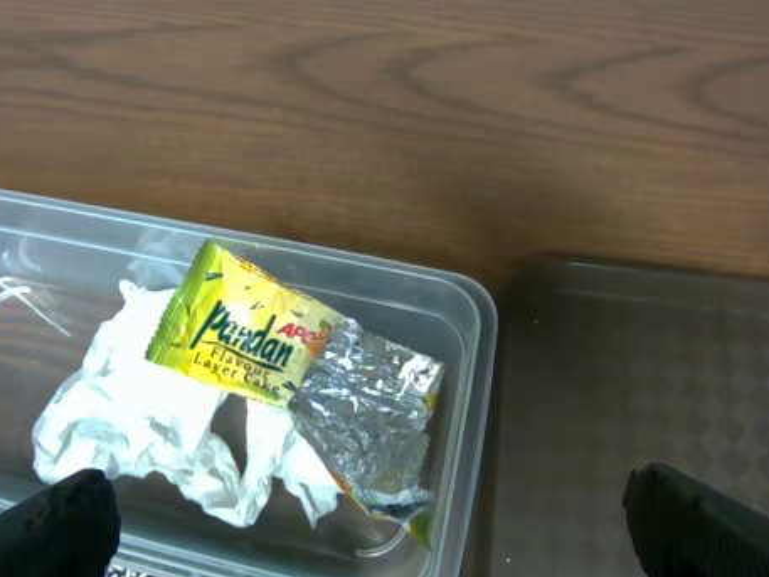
Sorting the image centre and the crumpled white paper napkin seen at (162, 441) by x ascending, which comes first, the centre or the object?
A) the object
B) the centre
Answer: A
Suppose two copies of the small yellow-green snack packet seen at (246, 333) slid sideways at the same speed in opposite directions. Which way, left or right, is the one that exits the photo last going?
A) left
B) right
Answer: B
